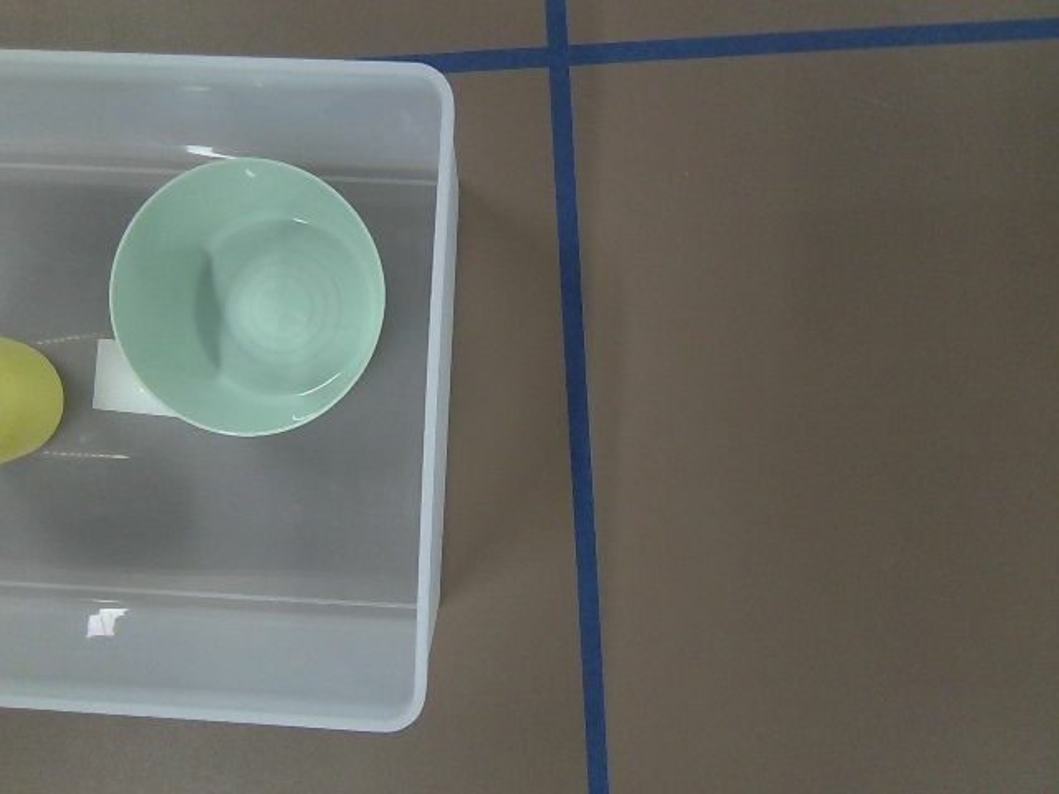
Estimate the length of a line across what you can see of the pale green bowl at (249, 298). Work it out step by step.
True size: about 12.0 cm
Opposite edges: (247, 157), (247, 435)
Size in pixels = 435 - 157 = 278 px
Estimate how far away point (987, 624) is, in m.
0.37
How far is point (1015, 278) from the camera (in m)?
0.37
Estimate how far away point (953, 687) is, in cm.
37.1
